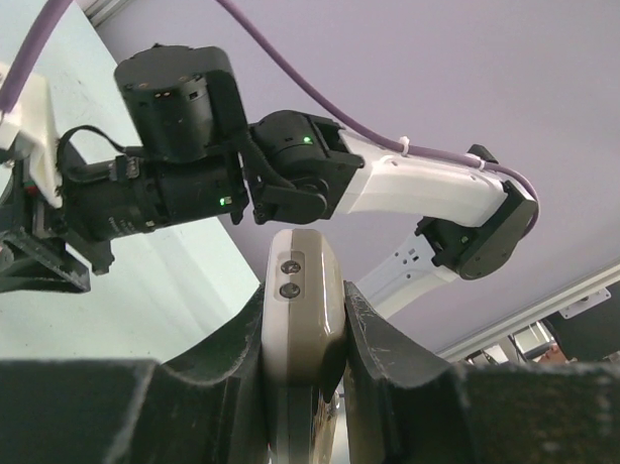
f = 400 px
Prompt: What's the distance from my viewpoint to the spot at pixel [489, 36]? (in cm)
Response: 72.9 cm

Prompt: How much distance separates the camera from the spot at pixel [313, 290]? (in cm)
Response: 10.0 cm

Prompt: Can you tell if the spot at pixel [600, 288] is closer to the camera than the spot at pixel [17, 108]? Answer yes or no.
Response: no

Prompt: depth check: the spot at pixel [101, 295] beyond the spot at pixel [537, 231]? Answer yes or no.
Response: no

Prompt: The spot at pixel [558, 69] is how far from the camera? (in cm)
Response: 71.9 cm

